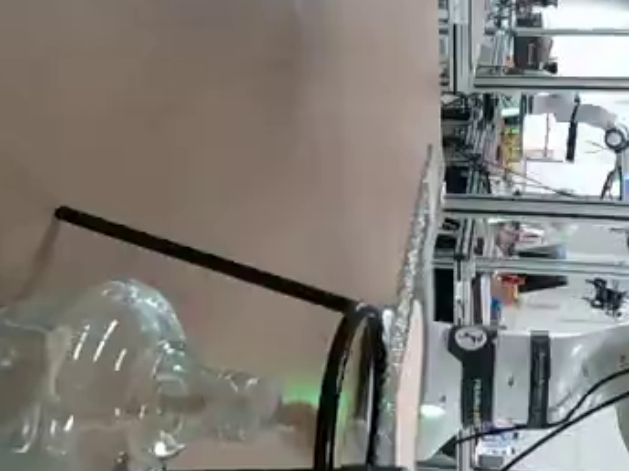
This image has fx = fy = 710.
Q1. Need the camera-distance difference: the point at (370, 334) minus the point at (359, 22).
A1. -47.7 cm.

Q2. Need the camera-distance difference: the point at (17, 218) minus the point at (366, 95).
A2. -50.7 cm.

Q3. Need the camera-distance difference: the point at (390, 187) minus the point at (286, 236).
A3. 38.1 cm.

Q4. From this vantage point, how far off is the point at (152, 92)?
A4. 34.6 cm.

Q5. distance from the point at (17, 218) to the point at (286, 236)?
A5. 28.5 cm.

